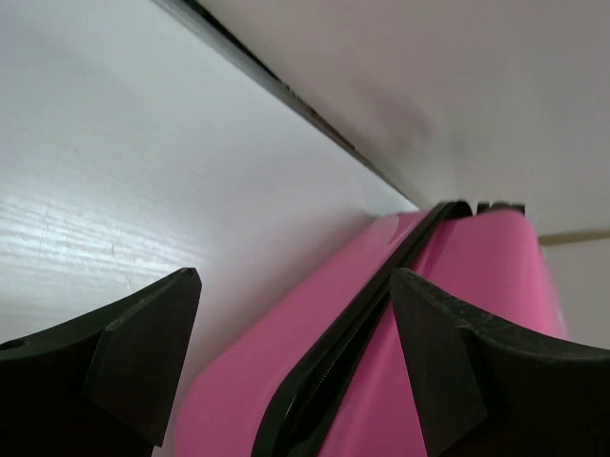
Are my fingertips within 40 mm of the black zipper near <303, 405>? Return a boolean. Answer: false
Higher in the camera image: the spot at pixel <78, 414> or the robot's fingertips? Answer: the robot's fingertips
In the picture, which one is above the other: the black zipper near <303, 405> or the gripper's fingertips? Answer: the gripper's fingertips
